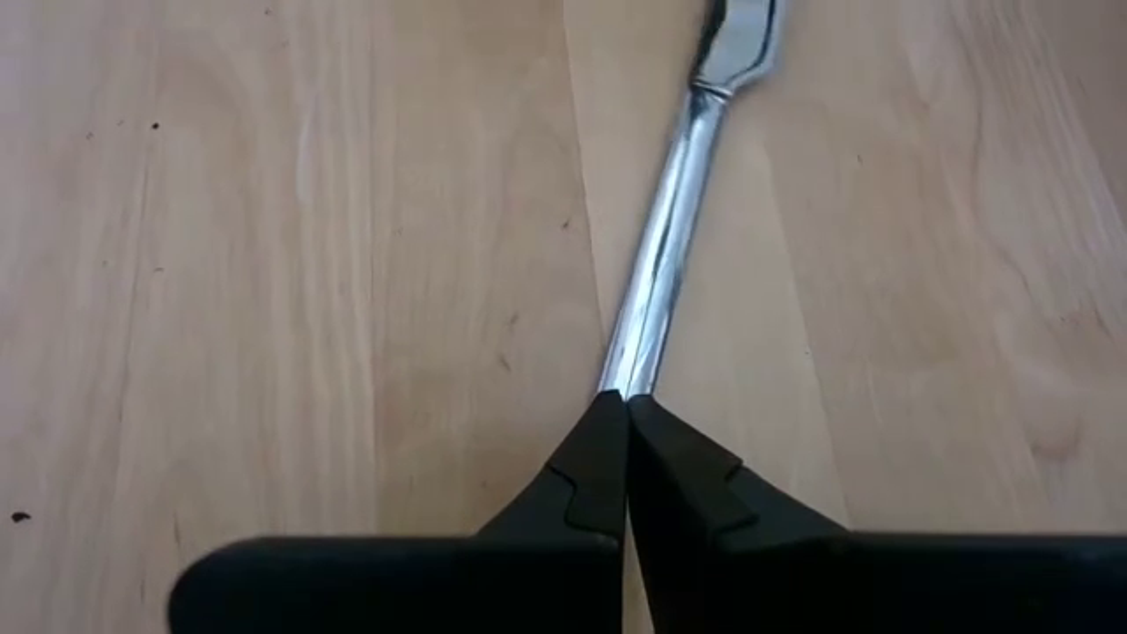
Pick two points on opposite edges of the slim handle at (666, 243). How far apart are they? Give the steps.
True span ≈ 1.0 cm
Edges: (643, 238), (688, 249)
Span in pixels = √((688 - 643)² + (249 - 238)²) = 46 px
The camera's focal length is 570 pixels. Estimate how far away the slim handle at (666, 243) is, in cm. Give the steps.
Distance from the camera = focal length × true span / span in pixels = 570 × 1.0 / 46 = 12.4 cm
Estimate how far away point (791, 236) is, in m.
0.13
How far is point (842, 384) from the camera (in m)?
0.12
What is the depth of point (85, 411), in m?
0.10
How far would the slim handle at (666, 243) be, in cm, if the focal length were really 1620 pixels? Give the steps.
Distance from the camera = focal length × true span / span in pixels = 1620 × 1.0 / 46 = 35.2 cm
